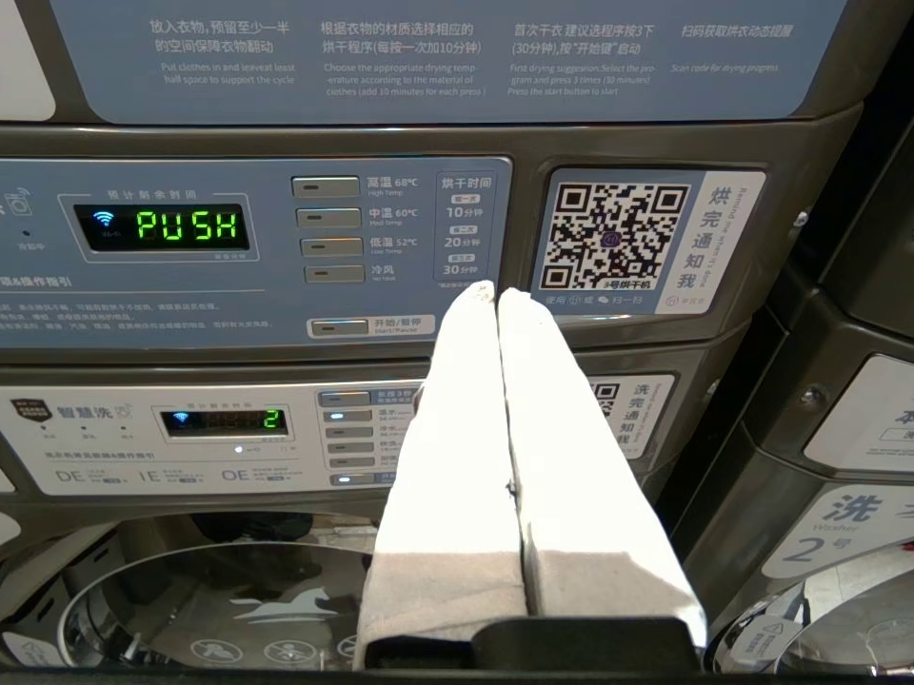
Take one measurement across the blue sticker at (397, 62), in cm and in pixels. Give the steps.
Real size ≈ 28.3 cm
Edges: (73, 62), (819, 62)
Size in the image = 819 - 73 = 746 px
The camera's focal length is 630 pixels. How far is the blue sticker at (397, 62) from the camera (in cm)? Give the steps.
Depth = focal length · real size / size in the image = 630 · 28.3 / 746 = 23.9 cm
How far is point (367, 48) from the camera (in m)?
0.222
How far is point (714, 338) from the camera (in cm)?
35.9
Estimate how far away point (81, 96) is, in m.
0.228
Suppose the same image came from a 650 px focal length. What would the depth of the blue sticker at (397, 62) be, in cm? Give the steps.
Depth = focal length · real size / size in the image = 650 · 28.3 / 746 = 24.7 cm
